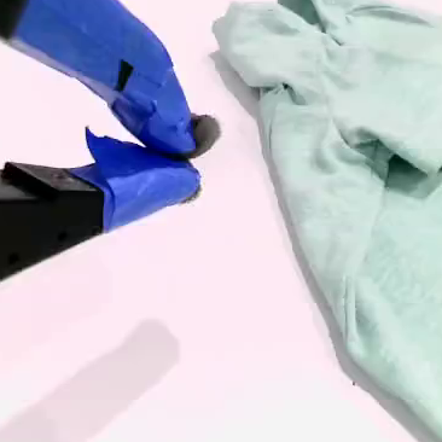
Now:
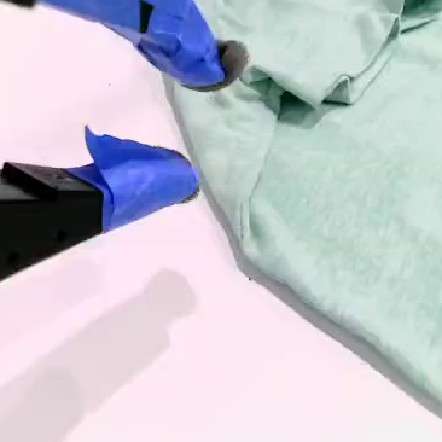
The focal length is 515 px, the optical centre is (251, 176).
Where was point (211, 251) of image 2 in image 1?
[310, 343]
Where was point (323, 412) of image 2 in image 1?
out of view
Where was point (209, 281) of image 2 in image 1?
[307, 383]
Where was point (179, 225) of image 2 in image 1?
[274, 306]
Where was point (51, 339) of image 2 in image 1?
[131, 436]
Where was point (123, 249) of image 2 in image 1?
[213, 330]
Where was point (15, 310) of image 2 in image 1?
[97, 394]
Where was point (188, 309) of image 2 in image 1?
[283, 417]
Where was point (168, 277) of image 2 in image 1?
[260, 371]
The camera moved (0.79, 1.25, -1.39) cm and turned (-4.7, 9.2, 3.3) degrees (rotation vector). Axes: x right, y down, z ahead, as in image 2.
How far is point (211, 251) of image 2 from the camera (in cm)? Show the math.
Same point in image 1: (310, 343)
Lens distortion: too large to triangulate
Depth ~ 16.4 cm
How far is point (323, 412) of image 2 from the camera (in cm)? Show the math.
Same point in image 1: out of view, so can't triangulate
Depth ~ 12.3 cm
